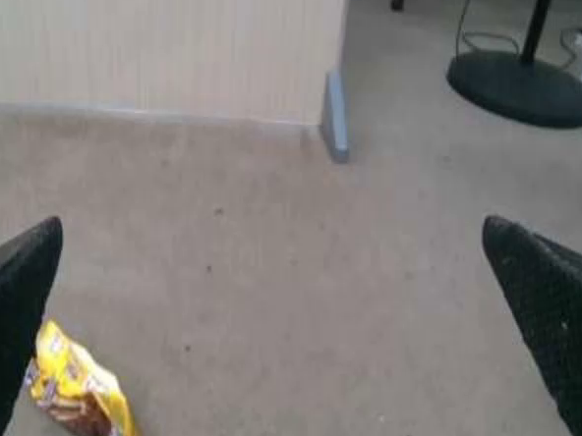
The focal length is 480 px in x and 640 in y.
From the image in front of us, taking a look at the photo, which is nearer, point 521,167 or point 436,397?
point 436,397

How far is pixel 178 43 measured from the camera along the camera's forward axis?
1103 mm

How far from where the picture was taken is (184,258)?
2.598 ft

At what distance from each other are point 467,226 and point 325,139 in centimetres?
35.7

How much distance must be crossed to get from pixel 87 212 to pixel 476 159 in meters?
0.902

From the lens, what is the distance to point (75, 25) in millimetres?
1051

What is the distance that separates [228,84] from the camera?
1164 millimetres

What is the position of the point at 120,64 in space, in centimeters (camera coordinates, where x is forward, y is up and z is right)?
(110.7, 27.7, -41.1)

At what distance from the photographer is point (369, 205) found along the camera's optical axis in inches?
39.16

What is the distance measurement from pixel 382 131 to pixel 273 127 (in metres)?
0.288

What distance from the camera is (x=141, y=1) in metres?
1.048

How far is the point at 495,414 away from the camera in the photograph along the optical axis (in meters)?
0.657

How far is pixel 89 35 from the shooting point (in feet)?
3.501

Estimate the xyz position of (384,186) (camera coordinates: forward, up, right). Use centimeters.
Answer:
(106.5, 5.1, 19.6)

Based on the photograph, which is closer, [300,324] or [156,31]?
[300,324]

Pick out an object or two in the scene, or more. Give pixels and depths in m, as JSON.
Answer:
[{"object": "wrapper", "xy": [87, 408], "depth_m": 0.544}]

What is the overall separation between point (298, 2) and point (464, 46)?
1.100 m

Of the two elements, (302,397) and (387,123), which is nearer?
(302,397)
